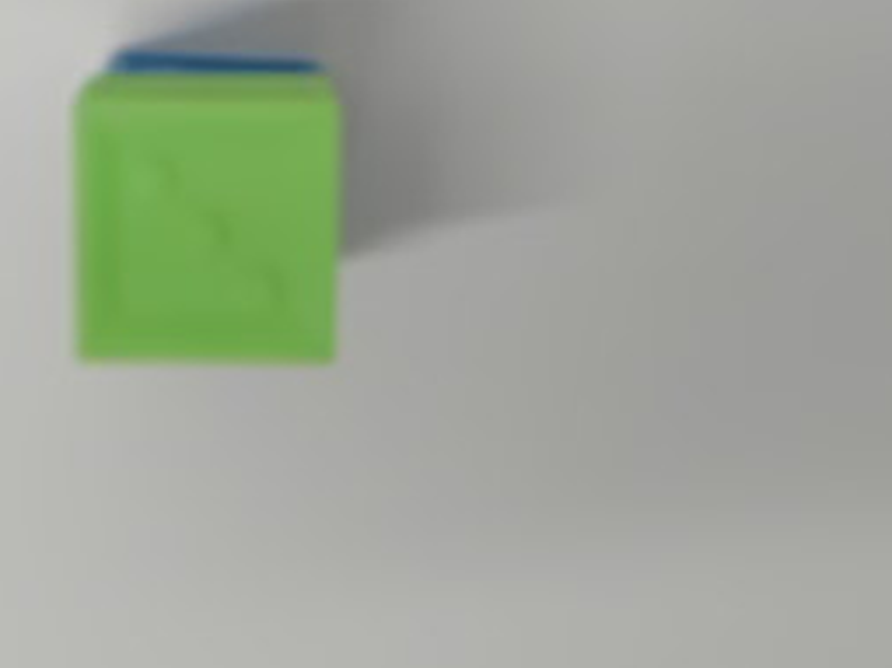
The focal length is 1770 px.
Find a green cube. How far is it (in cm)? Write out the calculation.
Pixel: (204, 169)
Edges: (78, 216), (337, 216)
Size in the image = 337 − 78 = 259 px
Real size ≈ 5.2 cm
Depth = focal length × real size / size in the image = 1770 × 5.2 / 259 = 35.5 cm
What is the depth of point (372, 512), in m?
0.487
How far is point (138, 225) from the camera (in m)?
0.357
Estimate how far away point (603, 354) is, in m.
0.474
